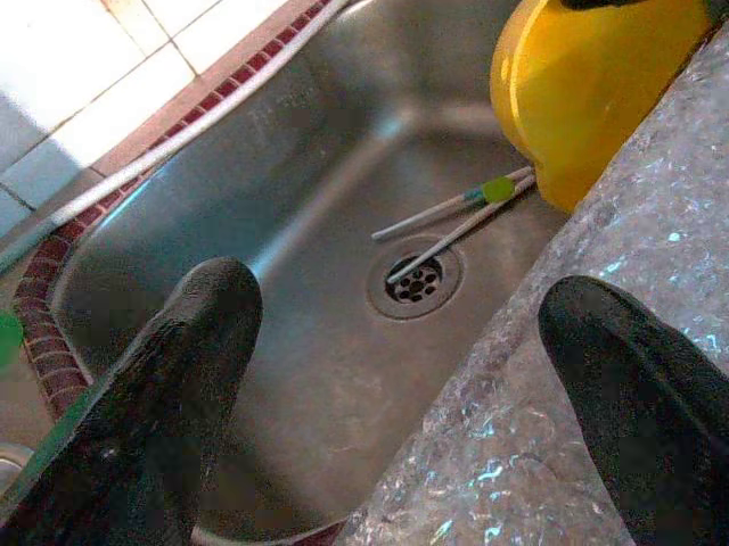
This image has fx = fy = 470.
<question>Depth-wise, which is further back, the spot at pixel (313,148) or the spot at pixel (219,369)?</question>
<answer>the spot at pixel (313,148)</answer>
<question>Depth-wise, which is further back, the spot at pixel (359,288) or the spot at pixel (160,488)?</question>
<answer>the spot at pixel (359,288)</answer>
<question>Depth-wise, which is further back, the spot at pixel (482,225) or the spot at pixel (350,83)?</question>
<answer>the spot at pixel (350,83)</answer>
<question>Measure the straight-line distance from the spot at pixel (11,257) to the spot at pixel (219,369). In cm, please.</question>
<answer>33.5 cm</answer>
